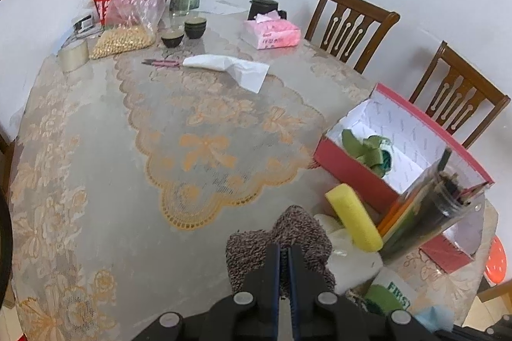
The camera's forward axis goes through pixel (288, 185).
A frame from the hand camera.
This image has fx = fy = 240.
Question: Roughly where is the yellow sponge relative to the camera, in mm? Use x right, y up, z backward for the axes and give x, y, z.
Answer: (57, -6, -208)

Question: pos of the pink tissue pack relative to cam, x right, y up, z backward, in mm
Answer: (-31, 396, -498)

